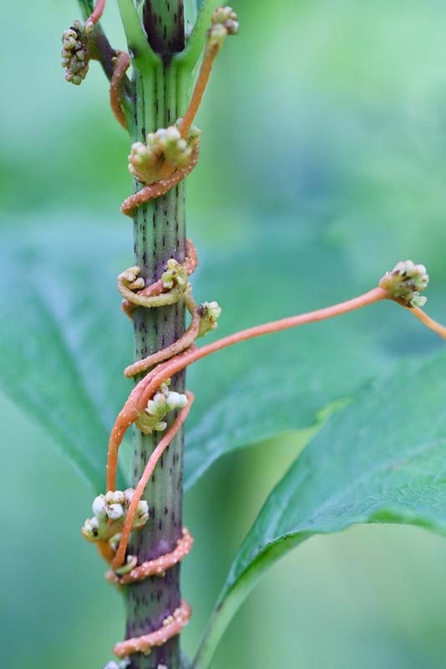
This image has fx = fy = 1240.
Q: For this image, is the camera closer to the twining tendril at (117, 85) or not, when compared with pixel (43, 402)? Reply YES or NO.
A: YES
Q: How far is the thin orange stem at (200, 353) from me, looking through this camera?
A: About 0.168 m
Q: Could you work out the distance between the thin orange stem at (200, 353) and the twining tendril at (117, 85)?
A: About 0.038 m
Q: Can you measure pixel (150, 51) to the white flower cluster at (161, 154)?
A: About 0.015 m
